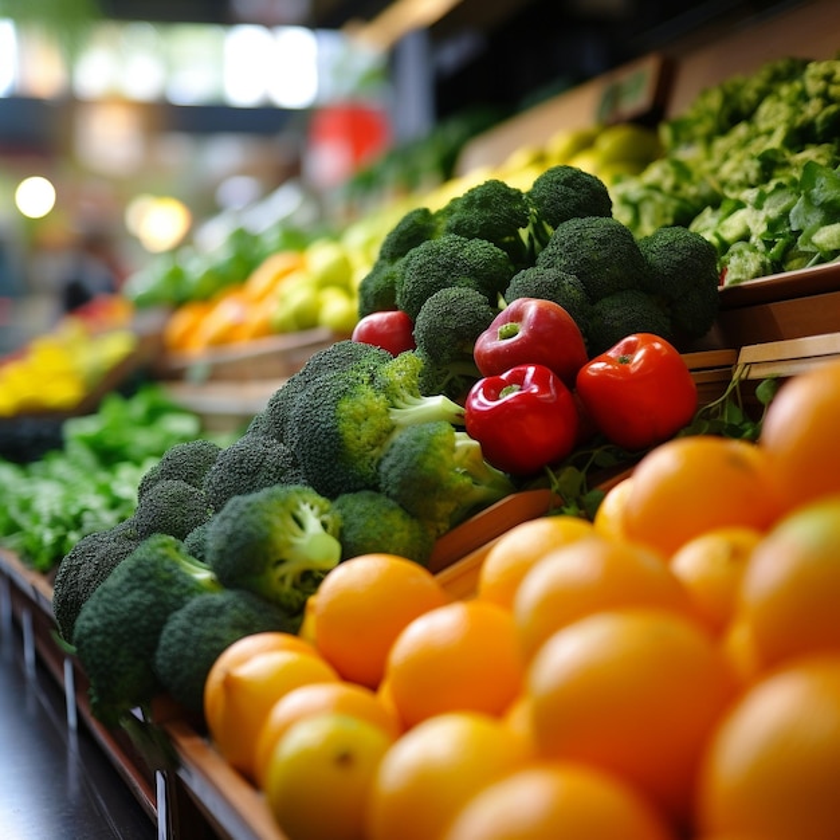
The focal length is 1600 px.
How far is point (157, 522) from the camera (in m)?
1.05
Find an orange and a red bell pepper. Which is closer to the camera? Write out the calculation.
Orange: at (631, 698), depth ≈ 67.3 cm
Red bell pepper: at (638, 391), depth ≈ 95.7 cm
Depths: 67.3 < 95.7
Answer: orange
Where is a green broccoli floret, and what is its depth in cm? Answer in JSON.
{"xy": [134, 623], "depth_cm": 90.8}
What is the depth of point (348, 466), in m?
0.97
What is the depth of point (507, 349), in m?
1.00
